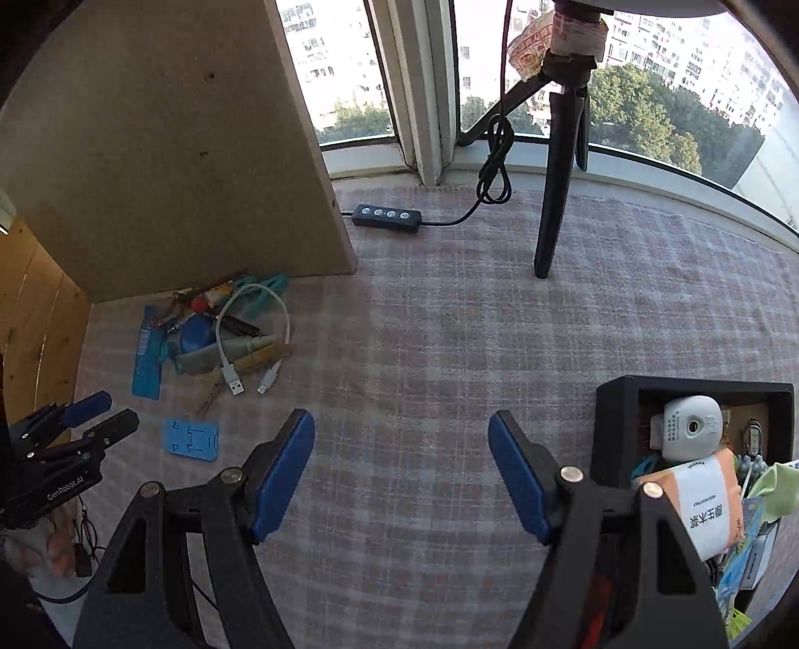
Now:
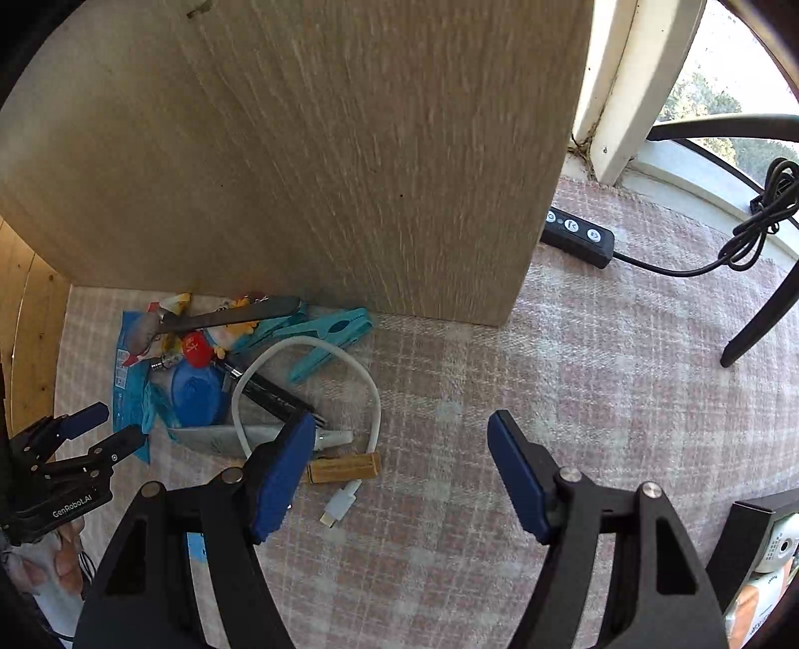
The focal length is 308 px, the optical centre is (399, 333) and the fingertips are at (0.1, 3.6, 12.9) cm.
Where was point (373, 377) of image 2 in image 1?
[287, 307]
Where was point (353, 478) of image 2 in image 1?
[277, 359]
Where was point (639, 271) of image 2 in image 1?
[446, 230]
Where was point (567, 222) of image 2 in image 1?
[388, 212]
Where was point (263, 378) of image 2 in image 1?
[233, 316]
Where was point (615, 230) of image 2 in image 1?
[431, 210]
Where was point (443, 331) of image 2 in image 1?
[322, 280]
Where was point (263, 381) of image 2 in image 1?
[233, 317]
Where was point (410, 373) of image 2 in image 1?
[306, 303]
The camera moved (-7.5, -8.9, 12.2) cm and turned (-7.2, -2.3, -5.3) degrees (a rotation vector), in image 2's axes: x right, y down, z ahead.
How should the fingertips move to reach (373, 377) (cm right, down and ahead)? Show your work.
Same point in image 1: (287, 307)
Lens distortion: small
Corrected for the turn = (287, 307) rotated by (7.2, 2.3, 5.3) degrees = (303, 258)
Disparity in y = 258 - 377 = -119 px
Pixels from centre = 258 - 333 = -75 px
Depth = (focal length * move down - pixels from centre * move ahead) / disparity = (308 * (-8.9) - (-75) * 12.2) / (-119) = (-2741.2 - (-915)) / (-119) = -1826.2 / (-119) = 15.3 cm
Right of the camera = (x - centre x) * depth / focal length = (373 - 399) * 15.3 / 308 = -1.3 cm
Down from the camera = (y - centre y) * depth / focal length = (377 - 333) * 15.3 / 308 = 2.2 cm
From the fingertips = (right, down, depth) - fingertips = (-1.3, 2.2, 15.3) - (0.1, 3.6, 12.9) = (-1.4, -1.4, 2.4) cm
Would the fingertips close on that exact spot? no
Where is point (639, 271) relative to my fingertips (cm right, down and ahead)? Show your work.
Same point in image 1: (446, 230)
Lens distortion: too large to triangulate
Depth by eye: about 13.7 cm
Right of the camera: about 14.0 cm
Down from the camera: about -3.6 cm
From the fingertips = (right, down, depth) - fingertips = (14.0, -3.6, 13.7) - (0.1, 3.6, 12.9) = (13.9, -7.2, 0.8) cm
Would the fingertips close on that exact spot? no
